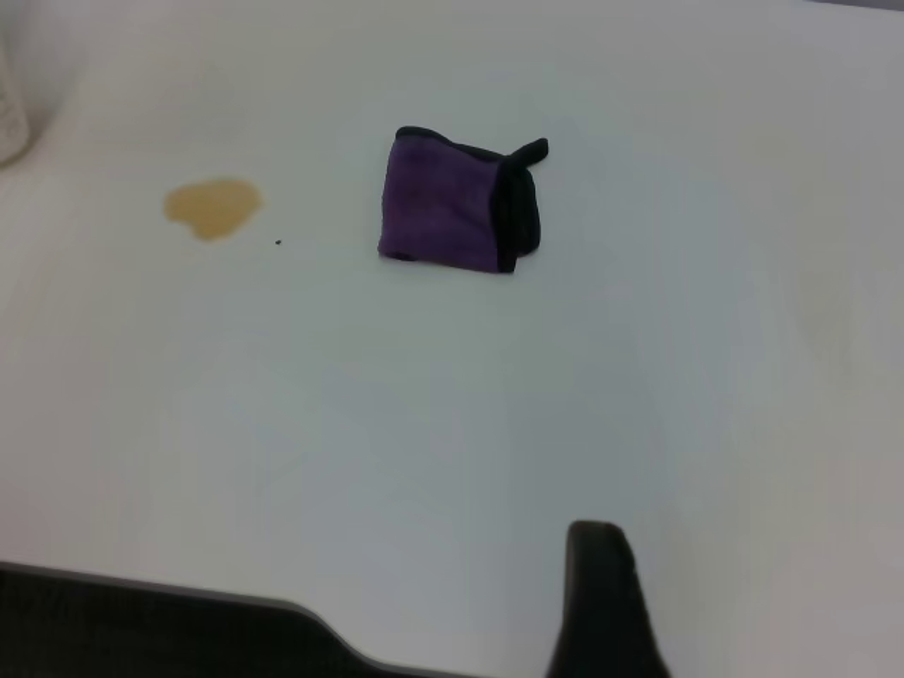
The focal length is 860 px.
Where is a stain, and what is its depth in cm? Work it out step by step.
Location: (215, 208)
Edges: (171, 220), (260, 197)
Apparent size = sqrt((260 - 171)**2 + (220 - 197)**2) = 92 px
Actual size ~ 6.4 cm
Distance from the camera = focal length * actual size / apparent size = 860 * 6.4 / 92 = 59.8 cm
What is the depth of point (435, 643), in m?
0.457
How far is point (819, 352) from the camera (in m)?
0.560
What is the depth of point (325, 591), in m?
0.471
